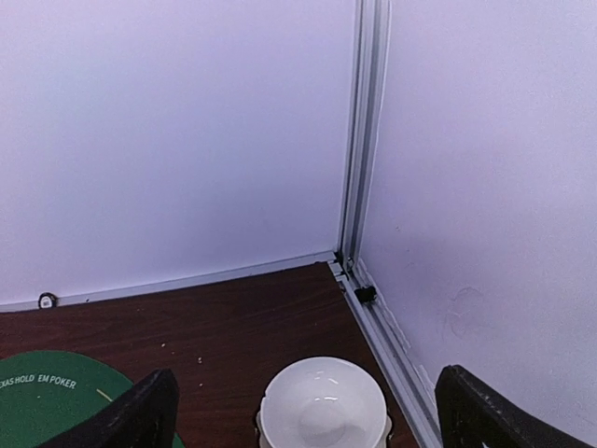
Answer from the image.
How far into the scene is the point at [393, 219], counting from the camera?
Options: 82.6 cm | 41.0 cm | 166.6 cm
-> 41.0 cm
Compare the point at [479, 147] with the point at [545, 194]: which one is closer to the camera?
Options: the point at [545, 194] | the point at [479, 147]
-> the point at [545, 194]
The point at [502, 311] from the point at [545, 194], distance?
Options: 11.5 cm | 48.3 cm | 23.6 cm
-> 11.5 cm
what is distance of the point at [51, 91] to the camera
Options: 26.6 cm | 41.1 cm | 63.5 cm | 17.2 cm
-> 26.6 cm
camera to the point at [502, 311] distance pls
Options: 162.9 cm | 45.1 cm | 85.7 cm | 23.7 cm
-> 23.7 cm
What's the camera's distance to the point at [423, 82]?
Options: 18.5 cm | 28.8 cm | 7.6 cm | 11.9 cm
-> 28.8 cm
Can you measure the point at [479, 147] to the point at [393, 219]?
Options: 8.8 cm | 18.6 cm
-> 18.6 cm
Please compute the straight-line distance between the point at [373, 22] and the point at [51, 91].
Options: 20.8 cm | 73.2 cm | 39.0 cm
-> 39.0 cm
